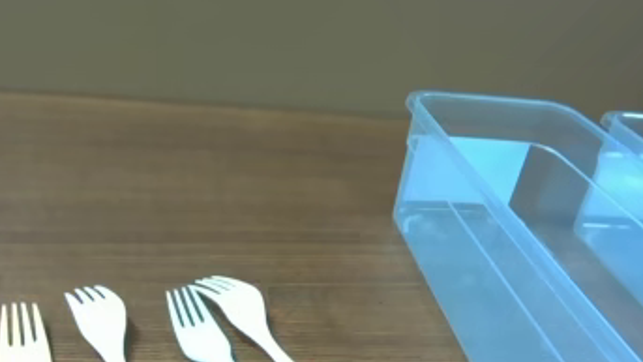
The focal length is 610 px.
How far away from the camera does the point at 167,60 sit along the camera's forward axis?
0.592 m

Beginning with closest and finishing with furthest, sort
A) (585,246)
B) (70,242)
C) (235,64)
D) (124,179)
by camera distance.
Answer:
(70,242) → (124,179) → (585,246) → (235,64)

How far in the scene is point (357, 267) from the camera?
1.388ft

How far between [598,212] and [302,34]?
308 mm

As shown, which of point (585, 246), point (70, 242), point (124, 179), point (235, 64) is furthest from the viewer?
point (235, 64)

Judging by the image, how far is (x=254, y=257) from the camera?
1.349ft

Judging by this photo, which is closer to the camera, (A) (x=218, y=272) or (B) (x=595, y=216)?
(A) (x=218, y=272)

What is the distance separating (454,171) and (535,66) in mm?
345

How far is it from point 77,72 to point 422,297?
396mm

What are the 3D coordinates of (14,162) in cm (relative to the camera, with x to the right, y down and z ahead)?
(-24.6, -1.5, 46.0)

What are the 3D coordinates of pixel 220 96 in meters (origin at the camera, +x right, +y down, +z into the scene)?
(-0.106, -0.087, 0.623)

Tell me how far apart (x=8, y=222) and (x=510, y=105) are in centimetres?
36.9

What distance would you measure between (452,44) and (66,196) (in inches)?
16.26

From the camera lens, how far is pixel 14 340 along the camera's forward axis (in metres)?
0.304

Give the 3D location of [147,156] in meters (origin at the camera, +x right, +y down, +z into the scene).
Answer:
(-0.149, -0.021, 0.504)

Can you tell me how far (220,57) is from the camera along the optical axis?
0.601 m

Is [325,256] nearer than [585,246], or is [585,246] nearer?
[325,256]

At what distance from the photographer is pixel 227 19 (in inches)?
22.98

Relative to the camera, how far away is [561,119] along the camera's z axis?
0.477 metres

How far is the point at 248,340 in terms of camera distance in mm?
343

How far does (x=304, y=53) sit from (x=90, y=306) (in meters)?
0.365

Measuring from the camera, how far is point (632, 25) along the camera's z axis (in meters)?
0.673

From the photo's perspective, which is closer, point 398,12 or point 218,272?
point 218,272
